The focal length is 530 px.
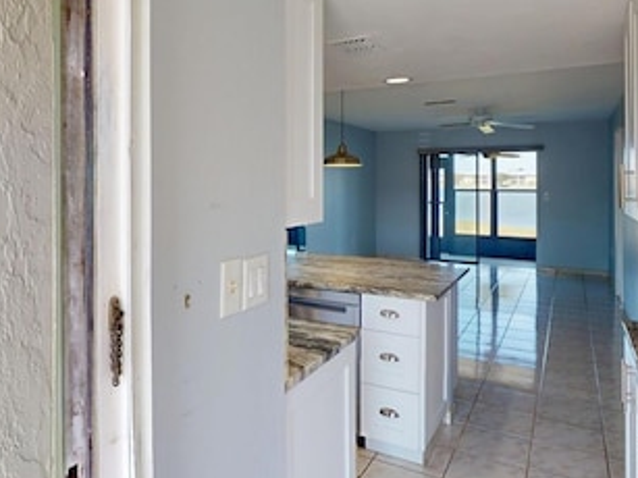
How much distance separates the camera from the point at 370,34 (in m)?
2.38

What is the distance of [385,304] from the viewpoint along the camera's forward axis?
9.38 ft

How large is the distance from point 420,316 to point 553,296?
4.83 m

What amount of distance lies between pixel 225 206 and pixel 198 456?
557 millimetres

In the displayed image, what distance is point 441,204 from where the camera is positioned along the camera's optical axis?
30.6 feet

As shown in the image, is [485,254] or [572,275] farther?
[485,254]

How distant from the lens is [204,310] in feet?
3.88

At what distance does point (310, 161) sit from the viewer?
1.72m

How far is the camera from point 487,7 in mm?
2058

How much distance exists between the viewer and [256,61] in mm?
1310

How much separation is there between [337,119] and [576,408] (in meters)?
4.60

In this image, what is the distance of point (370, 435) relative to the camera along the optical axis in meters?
3.03

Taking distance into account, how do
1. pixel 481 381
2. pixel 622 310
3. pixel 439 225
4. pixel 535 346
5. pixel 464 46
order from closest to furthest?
1. pixel 464 46
2. pixel 481 381
3. pixel 535 346
4. pixel 622 310
5. pixel 439 225

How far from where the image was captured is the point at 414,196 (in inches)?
360

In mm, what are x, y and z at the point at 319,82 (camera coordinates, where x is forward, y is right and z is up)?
(1765, -6, 541)

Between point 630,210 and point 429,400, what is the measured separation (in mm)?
1385

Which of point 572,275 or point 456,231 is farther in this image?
point 456,231

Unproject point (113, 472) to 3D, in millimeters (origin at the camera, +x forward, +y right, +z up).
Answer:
(832, -323, -359)

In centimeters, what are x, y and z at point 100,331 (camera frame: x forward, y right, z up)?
(81, -34, -14)

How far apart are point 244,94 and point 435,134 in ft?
26.0

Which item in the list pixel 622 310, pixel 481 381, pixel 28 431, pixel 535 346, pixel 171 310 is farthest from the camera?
pixel 622 310

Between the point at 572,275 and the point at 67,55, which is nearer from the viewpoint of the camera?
the point at 67,55

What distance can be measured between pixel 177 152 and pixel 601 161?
8.18m
